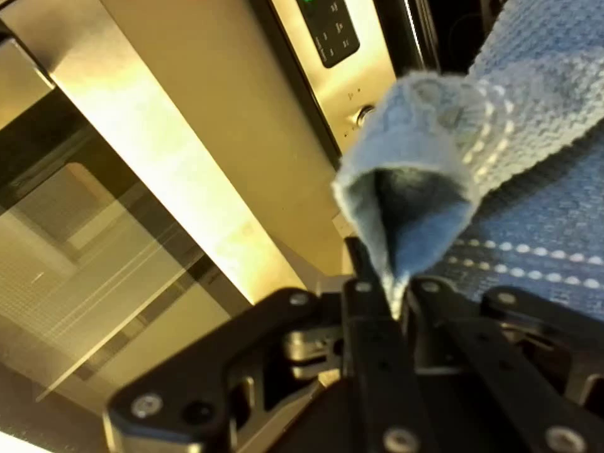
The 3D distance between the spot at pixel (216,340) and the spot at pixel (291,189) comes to 86.4 centimeters.
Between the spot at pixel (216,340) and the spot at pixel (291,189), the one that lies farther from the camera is the spot at pixel (291,189).
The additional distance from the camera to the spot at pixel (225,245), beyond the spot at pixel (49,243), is 8.0 centimeters.
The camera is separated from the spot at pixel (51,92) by 31.6 centimeters.
